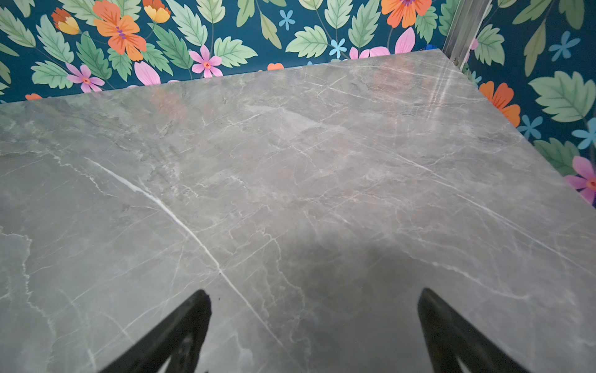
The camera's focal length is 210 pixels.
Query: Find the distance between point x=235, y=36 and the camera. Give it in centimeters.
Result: 39cm, roughly.
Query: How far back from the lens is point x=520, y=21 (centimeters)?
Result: Somewhere near 29cm.
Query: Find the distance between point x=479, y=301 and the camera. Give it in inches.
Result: 6in.
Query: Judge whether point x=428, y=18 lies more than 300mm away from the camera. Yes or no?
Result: yes
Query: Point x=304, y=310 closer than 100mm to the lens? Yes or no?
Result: no
